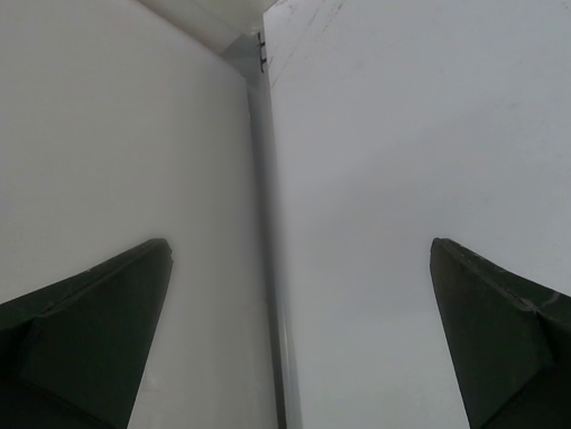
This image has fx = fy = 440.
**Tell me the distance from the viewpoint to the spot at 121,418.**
0.120 m

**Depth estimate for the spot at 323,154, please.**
0.446 m

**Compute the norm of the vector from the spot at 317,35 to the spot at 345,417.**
0.393 m

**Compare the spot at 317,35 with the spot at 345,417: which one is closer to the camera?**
the spot at 345,417

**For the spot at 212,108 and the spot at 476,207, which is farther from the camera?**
the spot at 212,108

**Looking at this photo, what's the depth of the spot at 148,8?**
0.555 m

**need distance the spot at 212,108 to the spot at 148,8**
0.145 m

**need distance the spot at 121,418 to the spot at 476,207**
0.281 m

